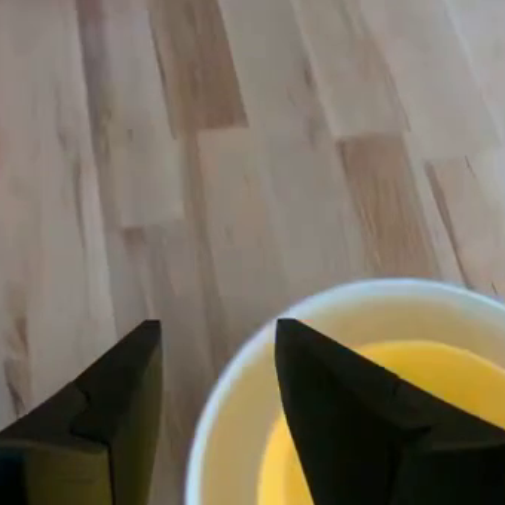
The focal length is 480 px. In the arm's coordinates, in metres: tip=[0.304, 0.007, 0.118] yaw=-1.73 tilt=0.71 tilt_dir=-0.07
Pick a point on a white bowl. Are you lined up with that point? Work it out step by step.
White bowl: pixel (216, 395)
Where the gripper would land, going straight down: (225, 374)
Offset right in the picture ≈ -0.004 m
Offset up in the picture ≈ -0.008 m
Picture right, in the arm's axes = (cos(yaw), sin(yaw)) = (cos(-1.73), sin(-1.73)) = (-0.159, -0.987)
Picture up, in the arm's axes = (-sin(yaw), cos(yaw)) = (0.987, -0.159)
Move = offset right × picture right + offset up × picture up = -0.004 × (-0.159, -0.987) + (-0.008) × (0.987, -0.159) = (-0.007, 0.005) m
Goal = tip + move = (0.304, 0.007) + (-0.007, 0.005) = (0.297, 0.012) m
Length of the move = √((-0.007)² + 0.005²) = 0.009 m
Lined up (within 0.02 m)? 0.009 < 0.02, so yes
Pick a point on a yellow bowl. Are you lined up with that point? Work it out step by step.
Yellow bowl: pixel (453, 376)
Where the gripper would land, going straight down: (225, 374)
Offset right in the picture ≈ 0.090 m
Offset up in the picture ≈ 0.001 m
Picture right, in the arm's axes = (cos(yaw), sin(yaw)) = (cos(-1.73), sin(-1.73)) = (-0.159, -0.987)
Picture up, in the arm's axes = (-sin(yaw), cos(yaw)) = (0.987, -0.159)
Move = offset right × picture right + offset up × picture up = 0.090 × (-0.159, -0.987) + 0.001 × (0.987, -0.159) = (-0.013, -0.089) m
Goal = tip + move = (0.304, 0.007) + (-0.013, -0.089) = (0.291, -0.082) m
Length of the move = √((-0.013)² + (-0.089)²) = 0.090 m
Lined up (within 0.02 m)? 0.090 ≥ 0.02, so no
